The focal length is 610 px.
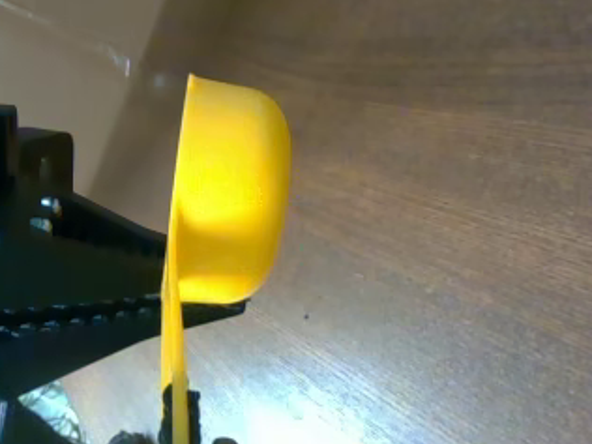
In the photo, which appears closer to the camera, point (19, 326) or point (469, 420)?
point (19, 326)

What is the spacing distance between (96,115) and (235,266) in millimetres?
697

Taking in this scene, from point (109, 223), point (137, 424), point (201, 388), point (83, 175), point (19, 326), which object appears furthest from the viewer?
point (83, 175)

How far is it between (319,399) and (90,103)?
1.888 ft

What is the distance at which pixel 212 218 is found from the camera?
6.60 inches

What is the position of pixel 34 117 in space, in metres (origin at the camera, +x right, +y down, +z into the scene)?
(-0.346, -0.141, 0.764)

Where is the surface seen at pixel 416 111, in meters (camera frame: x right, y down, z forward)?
(0.071, -0.067, 0.395)

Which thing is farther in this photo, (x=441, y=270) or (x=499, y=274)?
(x=441, y=270)

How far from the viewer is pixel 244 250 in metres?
0.172

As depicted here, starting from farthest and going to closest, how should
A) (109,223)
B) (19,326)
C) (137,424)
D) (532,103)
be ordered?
(137,424) > (532,103) > (109,223) > (19,326)

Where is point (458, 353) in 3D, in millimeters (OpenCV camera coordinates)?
(78, 66, 321)

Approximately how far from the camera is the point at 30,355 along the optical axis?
0.487ft

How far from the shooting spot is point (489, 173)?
343mm

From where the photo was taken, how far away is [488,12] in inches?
14.94

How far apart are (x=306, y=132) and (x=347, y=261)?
122mm

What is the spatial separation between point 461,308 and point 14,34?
0.658 m

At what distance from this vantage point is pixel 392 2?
444 mm

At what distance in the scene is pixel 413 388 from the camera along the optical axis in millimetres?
333

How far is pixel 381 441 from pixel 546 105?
192 mm

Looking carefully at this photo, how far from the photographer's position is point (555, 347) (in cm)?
29.0

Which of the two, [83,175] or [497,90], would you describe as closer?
[497,90]

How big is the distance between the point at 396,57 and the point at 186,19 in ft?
1.236

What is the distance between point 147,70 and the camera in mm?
768
